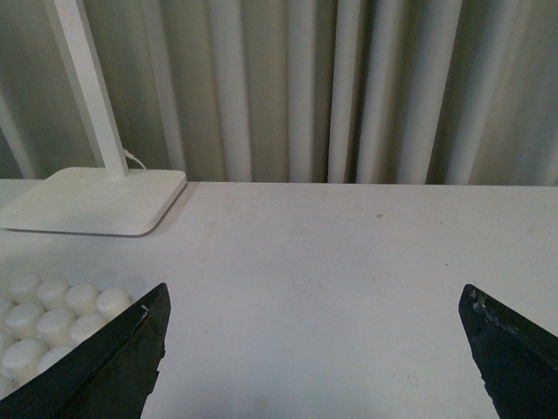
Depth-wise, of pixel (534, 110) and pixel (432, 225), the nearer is pixel (432, 225).
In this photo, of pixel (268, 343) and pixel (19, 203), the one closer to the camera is pixel (268, 343).
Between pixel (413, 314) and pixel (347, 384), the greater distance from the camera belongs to pixel (413, 314).
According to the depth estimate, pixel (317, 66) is 50 cm from the camera.
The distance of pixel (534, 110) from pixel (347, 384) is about 50 cm.
